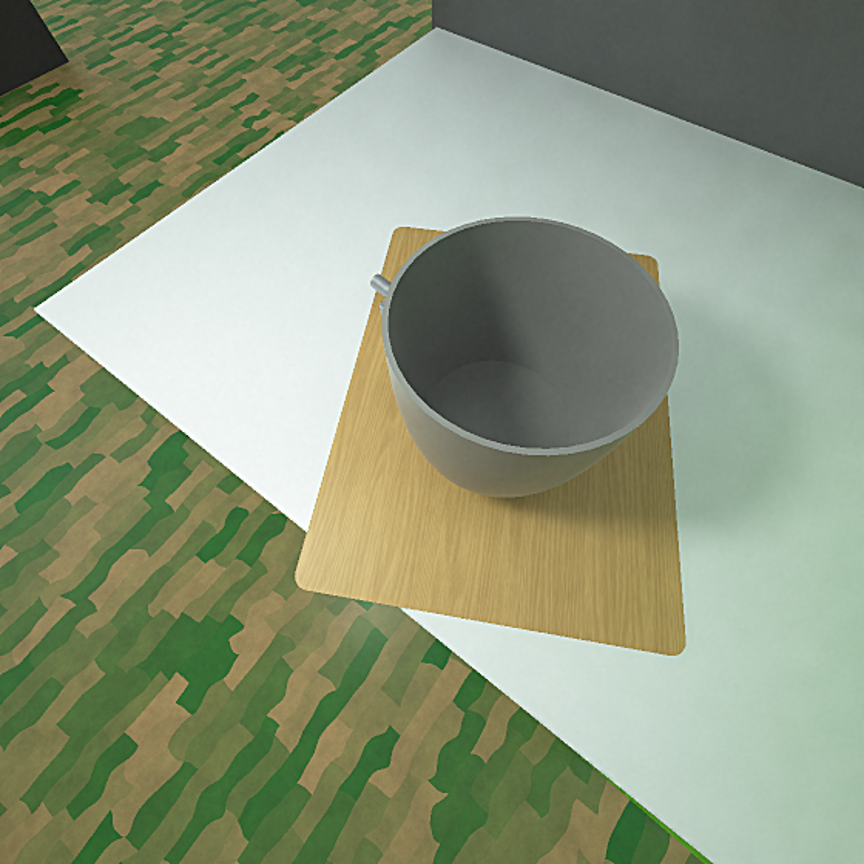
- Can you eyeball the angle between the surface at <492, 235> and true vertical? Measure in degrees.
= 0
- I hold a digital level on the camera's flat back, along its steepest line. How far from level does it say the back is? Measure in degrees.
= 25
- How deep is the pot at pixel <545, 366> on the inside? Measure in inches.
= 6.9
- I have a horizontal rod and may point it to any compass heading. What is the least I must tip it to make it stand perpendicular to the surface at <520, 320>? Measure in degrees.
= 10
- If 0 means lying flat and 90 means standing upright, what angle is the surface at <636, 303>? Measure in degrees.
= 89
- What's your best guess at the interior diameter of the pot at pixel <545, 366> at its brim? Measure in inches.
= 8.2
